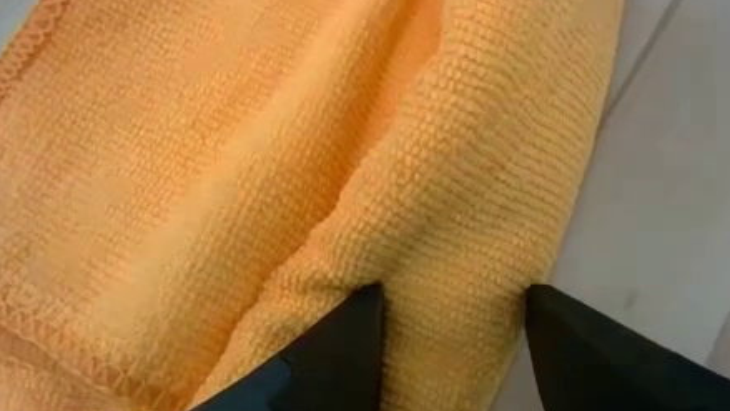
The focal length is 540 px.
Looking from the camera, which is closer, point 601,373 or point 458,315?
point 601,373

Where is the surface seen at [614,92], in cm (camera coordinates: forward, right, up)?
(11.2, 5.3, 2.4)

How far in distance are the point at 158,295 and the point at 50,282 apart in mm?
23

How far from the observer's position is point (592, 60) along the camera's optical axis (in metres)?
0.107

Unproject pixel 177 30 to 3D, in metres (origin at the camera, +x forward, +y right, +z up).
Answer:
(0.121, -0.041, 0.038)

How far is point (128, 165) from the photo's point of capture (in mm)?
113

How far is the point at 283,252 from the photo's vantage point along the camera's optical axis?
105 mm

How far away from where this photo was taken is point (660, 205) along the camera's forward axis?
105 mm

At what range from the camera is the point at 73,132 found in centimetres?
11.6

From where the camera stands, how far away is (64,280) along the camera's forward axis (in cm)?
10.6

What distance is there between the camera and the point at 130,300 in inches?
4.03

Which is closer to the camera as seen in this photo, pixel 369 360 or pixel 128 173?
pixel 369 360

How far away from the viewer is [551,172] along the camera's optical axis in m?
0.102

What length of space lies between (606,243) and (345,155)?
0.180ft

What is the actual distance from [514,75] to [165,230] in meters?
0.072

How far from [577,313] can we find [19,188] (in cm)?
11.0

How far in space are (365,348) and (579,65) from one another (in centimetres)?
6.9

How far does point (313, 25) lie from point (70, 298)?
0.239 ft

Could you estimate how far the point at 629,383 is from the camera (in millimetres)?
63

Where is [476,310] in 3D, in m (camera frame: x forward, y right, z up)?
(0.098, 0.021, -0.019)
